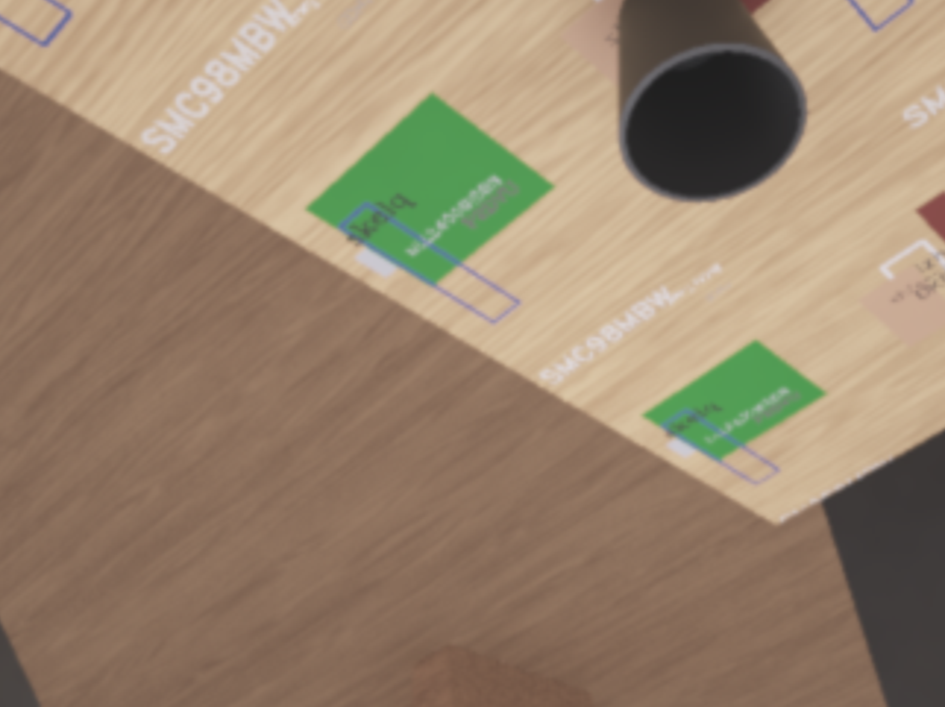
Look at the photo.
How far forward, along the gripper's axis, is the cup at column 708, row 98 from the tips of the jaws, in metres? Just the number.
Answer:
0.418
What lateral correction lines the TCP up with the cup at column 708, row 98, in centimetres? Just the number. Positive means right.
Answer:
+5.3
